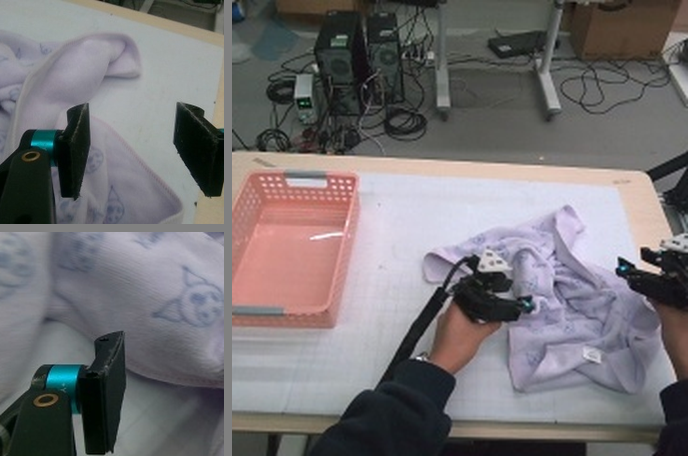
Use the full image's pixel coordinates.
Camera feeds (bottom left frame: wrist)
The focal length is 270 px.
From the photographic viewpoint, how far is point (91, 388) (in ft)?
0.24

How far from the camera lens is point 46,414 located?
0.07 meters

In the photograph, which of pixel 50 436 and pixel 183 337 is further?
pixel 183 337

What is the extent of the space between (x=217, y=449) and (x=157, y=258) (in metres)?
0.10

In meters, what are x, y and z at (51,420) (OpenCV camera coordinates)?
(-0.014, 0.018, 0.066)

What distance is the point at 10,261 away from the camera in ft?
0.48

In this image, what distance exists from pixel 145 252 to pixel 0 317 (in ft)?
0.26

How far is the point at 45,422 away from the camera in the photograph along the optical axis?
66mm

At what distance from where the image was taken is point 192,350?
0.352ft

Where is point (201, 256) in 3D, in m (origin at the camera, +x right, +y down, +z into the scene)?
(0.042, -0.042, 0.122)

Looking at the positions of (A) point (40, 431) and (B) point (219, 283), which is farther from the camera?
(B) point (219, 283)

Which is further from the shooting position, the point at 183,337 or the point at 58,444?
the point at 183,337

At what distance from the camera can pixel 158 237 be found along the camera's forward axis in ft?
0.41

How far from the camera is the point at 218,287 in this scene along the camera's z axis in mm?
114

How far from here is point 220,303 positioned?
11.1 centimetres
